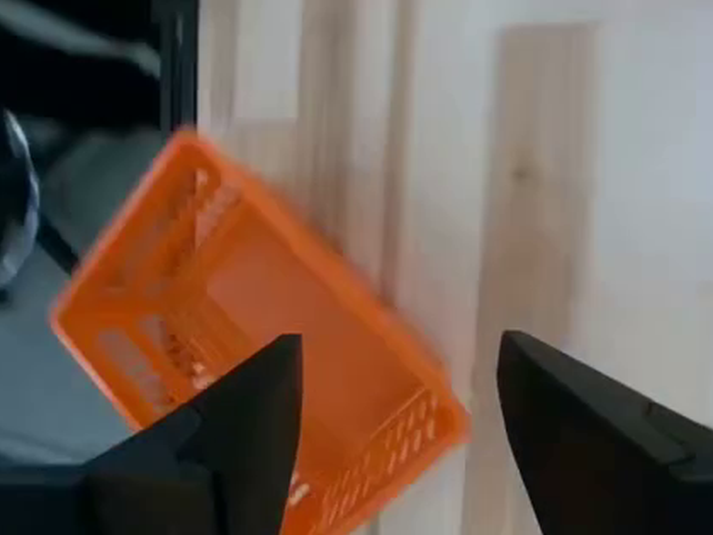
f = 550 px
Comparing the spot at (x=659, y=131) with the spot at (x=331, y=510), the nearer to the camera is the spot at (x=659, y=131).
From the viewpoint of this photo, the spot at (x=684, y=182) is 219mm away.
Measured point to point, the spot at (x=684, y=182) and the spot at (x=70, y=201) are 1301mm apart.
From the viewpoint of this photo, the spot at (x=701, y=408) is 226mm away.
Depth comparison of the spot at (x=314, y=31) and the spot at (x=70, y=201): the farther is the spot at (x=70, y=201).
